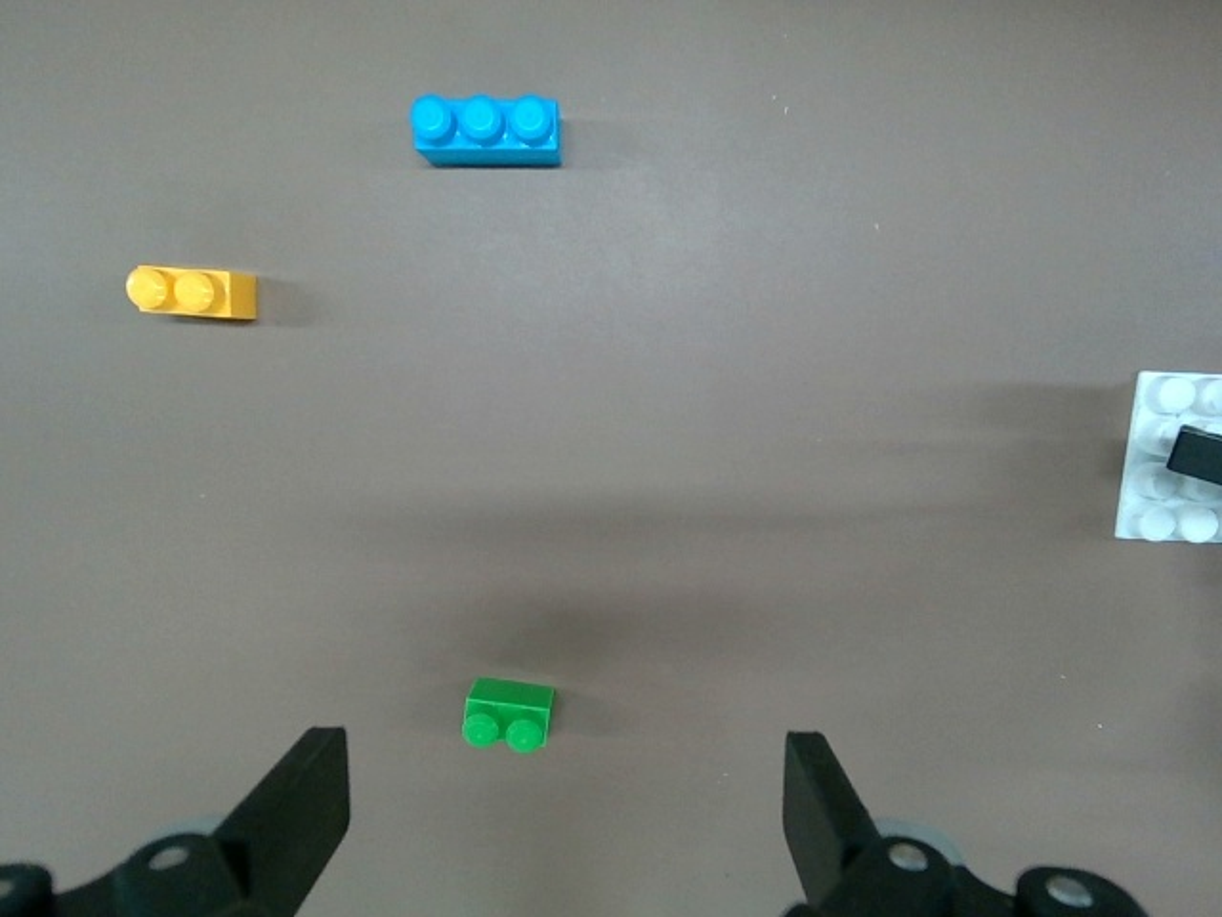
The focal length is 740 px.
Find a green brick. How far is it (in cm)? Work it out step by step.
Position in the image: (506, 711)
Opposite edges: (466, 709), (548, 722)
Apparent size = √((548 − 466)² + (722 − 709)²) = 83 px
True size ≈ 6.0 cm
Depth = focal length × true size / apparent size = 740 × 6.0 / 83 = 53.5 cm
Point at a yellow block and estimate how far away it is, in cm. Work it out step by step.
Position in the image: (172, 291)
Opposite edges: (189, 314), (193, 269)
Apparent size = √((193 − 189)² + (314 − 269)²) = 45 px
True size ≈ 3.0 cm
Depth = focal length × true size / apparent size = 740 × 3.0 / 45 = 49.3 cm
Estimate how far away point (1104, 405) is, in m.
0.55
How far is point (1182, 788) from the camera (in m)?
0.60
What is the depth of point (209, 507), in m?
0.56
